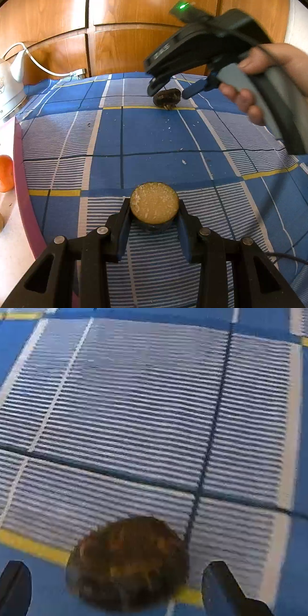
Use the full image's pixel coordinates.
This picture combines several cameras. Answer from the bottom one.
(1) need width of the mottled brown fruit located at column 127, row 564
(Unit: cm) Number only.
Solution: 4.7
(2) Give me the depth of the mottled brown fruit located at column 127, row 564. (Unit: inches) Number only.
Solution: 4.7
